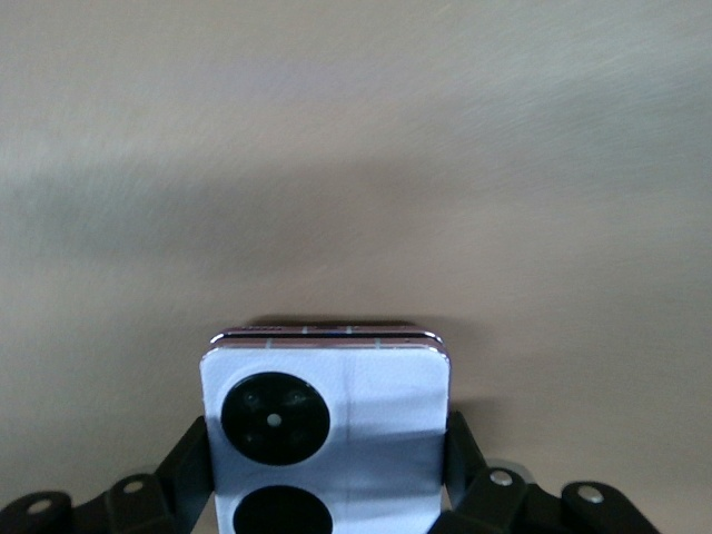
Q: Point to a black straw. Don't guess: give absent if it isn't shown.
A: absent
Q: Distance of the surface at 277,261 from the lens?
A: about 14.3 cm
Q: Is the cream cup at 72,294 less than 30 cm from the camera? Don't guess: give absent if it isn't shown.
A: absent
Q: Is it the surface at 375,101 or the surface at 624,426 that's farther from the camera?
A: the surface at 624,426
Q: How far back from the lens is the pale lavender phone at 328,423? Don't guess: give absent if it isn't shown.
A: about 13.1 cm
